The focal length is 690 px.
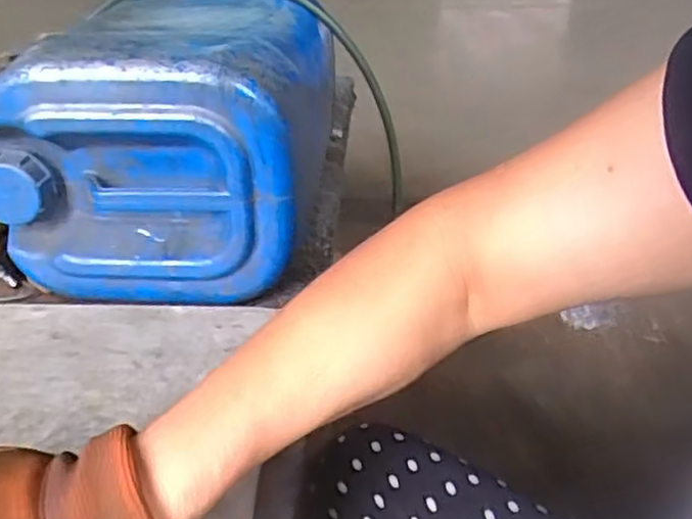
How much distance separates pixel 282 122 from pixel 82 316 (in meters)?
0.250

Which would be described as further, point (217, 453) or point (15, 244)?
point (15, 244)

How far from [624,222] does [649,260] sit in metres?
0.022

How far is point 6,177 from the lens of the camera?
1.909 feet

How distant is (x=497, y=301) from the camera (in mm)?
358

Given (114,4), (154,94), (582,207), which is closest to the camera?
(582,207)

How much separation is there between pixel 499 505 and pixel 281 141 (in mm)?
316

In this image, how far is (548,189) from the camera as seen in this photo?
0.312 metres

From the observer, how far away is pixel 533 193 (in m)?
0.320

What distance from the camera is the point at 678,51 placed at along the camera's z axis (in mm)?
267

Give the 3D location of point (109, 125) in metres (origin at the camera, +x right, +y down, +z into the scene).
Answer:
(-0.192, -0.109, 0.543)

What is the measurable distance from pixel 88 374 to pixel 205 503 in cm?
26.1

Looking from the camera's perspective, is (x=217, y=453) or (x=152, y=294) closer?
(x=217, y=453)

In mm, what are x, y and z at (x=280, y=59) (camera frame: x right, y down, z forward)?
(-58, -177, 597)

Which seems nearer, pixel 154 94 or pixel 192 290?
pixel 154 94

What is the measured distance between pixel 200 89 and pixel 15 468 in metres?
0.321

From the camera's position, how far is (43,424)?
490mm

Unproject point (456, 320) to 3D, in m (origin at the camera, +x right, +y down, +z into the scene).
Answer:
(0.056, 0.030, 0.365)

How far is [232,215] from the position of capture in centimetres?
58.3

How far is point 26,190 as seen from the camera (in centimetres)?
58.5

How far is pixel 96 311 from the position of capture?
24.31 inches

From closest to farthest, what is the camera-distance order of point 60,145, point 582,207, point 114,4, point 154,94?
point 582,207
point 154,94
point 60,145
point 114,4

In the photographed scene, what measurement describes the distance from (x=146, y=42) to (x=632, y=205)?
1.464 ft
